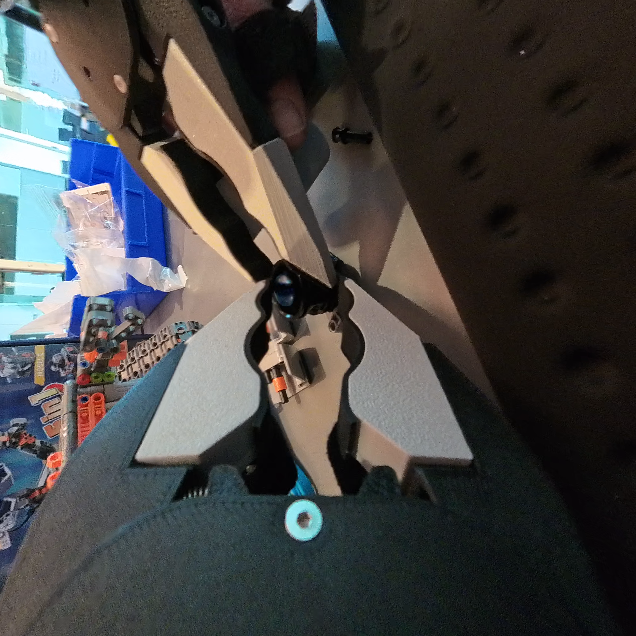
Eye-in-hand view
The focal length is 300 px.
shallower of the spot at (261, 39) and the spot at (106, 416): the spot at (106, 416)
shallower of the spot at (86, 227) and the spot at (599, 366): the spot at (599, 366)
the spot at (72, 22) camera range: 10.5 cm
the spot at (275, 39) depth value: 10.2 cm
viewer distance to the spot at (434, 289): 12.6 cm
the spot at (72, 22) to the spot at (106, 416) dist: 14.4 cm
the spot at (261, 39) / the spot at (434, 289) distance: 11.1 cm
